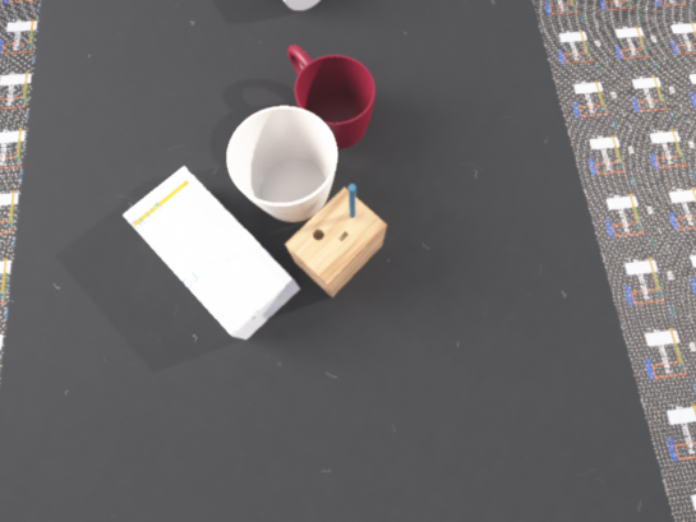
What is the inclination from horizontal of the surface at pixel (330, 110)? 0°.
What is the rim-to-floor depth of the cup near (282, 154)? 2.9 in.
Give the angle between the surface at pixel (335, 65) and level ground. 87°.
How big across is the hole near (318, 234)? 0.4 in.
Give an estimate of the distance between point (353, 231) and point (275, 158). 5.1 in.
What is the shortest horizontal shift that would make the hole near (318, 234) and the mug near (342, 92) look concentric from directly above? 5.5 in.
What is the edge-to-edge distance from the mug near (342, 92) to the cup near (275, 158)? 0.2 in.
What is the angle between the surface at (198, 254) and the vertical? 90°.
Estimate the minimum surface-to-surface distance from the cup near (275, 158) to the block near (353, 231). 0.4 in.
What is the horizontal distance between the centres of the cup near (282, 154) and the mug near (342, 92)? 3.3 in.
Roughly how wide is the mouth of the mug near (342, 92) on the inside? 2.7 in.
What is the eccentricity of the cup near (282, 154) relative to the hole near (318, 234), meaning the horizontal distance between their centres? 2.8 in.
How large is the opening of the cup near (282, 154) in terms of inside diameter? 3.4 in.
